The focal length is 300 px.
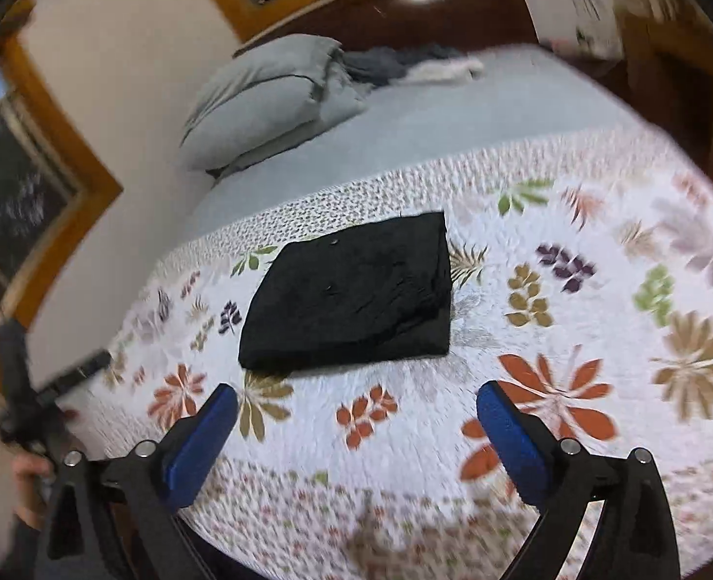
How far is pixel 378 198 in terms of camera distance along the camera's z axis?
65.1cm

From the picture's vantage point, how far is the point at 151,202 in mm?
1422

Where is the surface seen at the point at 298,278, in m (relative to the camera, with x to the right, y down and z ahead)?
(-0.090, -0.018, 0.463)

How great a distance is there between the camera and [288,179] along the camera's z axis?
93.8 cm

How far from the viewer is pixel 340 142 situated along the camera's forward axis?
95.6cm

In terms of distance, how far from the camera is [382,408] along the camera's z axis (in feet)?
1.121

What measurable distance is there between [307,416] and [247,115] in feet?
3.592

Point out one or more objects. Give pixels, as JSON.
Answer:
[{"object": "wood-framed window", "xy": [10, 200]}]

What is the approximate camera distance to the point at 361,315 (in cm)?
37.5

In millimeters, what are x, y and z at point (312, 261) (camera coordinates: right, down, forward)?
(-71, -45, 475)

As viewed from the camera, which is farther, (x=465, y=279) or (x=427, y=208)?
(x=427, y=208)

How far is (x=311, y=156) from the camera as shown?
0.992m

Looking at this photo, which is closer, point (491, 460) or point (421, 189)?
point (491, 460)

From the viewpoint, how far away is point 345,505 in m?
0.282

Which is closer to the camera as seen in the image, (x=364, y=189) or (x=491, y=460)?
(x=491, y=460)

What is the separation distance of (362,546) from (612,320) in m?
0.395

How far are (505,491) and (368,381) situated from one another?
21.7cm

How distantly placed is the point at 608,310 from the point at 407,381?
27.8cm
